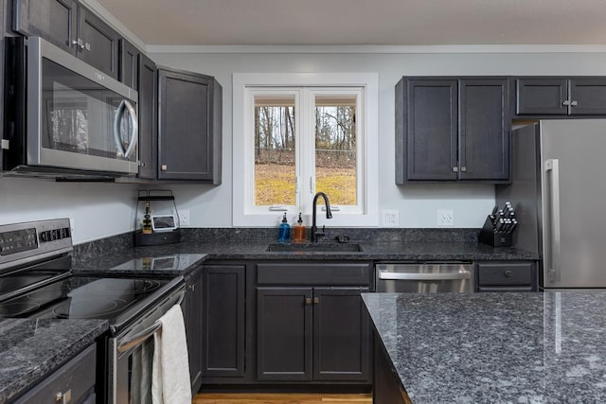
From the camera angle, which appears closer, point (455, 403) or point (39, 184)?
point (455, 403)

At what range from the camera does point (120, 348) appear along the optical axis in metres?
1.24

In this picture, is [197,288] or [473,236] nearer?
[197,288]

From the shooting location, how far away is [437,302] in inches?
52.2

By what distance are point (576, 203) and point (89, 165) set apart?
261cm

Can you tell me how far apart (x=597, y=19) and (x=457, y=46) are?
850 mm

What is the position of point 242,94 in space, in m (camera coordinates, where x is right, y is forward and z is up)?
(-0.46, 2.94, 0.83)

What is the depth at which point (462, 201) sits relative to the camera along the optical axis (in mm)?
2943

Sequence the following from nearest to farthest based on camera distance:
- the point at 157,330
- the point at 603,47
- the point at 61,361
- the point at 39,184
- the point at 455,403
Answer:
the point at 455,403 → the point at 61,361 → the point at 157,330 → the point at 39,184 → the point at 603,47

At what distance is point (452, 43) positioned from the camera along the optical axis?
2869mm

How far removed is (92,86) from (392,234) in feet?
7.19

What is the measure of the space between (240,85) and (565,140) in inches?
87.5

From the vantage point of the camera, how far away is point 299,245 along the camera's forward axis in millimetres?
2748

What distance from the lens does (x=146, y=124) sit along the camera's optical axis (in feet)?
7.71

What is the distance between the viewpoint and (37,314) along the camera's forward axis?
4.24 feet

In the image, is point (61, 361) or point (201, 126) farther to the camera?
point (201, 126)

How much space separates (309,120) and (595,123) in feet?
6.07

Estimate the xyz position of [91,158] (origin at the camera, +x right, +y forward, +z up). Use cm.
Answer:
(-85, 153, 17)

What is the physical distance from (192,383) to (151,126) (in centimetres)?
157

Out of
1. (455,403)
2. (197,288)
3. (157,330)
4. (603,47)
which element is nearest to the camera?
(455,403)

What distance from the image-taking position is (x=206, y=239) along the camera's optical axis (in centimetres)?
293

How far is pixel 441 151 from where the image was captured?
266 cm

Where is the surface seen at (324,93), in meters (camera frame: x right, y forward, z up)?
(0.17, 2.98, 0.85)
